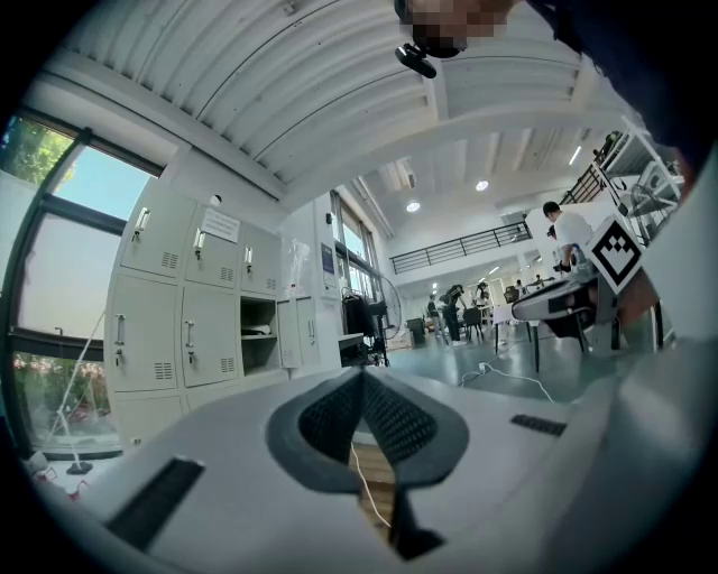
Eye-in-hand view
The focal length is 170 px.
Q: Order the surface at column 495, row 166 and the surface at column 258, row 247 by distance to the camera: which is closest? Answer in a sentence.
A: For the surface at column 495, row 166 versus the surface at column 258, row 247, closer to the camera is the surface at column 258, row 247.
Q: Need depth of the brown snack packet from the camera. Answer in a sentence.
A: I'd need a view that shows the brown snack packet, and this one doesn't.
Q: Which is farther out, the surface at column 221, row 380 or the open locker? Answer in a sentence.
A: Given the surface at column 221, row 380 and the open locker, the farther one from the lens is the open locker.
